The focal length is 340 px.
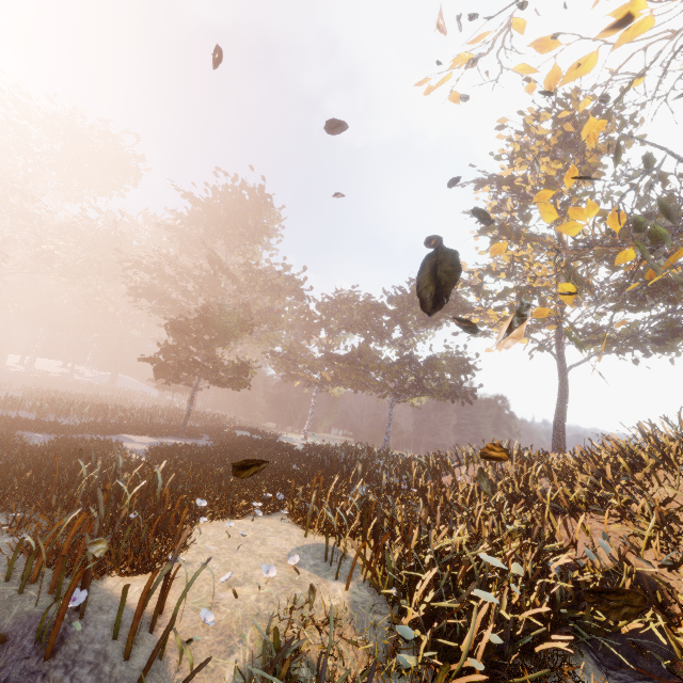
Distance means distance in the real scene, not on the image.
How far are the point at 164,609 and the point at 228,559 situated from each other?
172 centimetres

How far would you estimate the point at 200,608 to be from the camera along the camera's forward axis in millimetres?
4805

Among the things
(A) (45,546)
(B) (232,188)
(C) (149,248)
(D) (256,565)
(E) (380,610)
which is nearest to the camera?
(A) (45,546)

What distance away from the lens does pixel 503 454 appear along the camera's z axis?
2.94 meters

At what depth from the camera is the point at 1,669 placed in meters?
3.55

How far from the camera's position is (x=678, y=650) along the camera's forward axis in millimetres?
6000

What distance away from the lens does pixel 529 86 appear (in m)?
11.1

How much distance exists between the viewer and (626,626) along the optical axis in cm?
644

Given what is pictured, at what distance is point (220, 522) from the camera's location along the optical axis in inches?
320

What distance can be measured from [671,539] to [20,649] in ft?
39.0

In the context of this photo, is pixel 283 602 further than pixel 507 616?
No

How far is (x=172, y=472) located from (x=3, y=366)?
7162cm

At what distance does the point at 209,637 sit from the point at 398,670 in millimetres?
2627

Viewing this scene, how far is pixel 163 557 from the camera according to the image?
18.8 ft

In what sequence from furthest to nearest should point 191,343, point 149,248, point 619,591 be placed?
point 149,248, point 191,343, point 619,591

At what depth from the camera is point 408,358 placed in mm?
31797

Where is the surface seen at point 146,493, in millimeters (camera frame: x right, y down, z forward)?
(-4772, 3726, 8367)

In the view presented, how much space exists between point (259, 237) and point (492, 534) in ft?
119

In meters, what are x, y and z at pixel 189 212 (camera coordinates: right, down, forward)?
(-16.84, -14.24, 37.81)

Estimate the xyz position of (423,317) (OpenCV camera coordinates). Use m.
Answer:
(8.53, -2.51, 35.69)

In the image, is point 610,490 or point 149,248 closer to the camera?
point 610,490

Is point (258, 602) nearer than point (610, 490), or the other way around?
point (258, 602)

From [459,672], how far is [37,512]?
8.45 metres
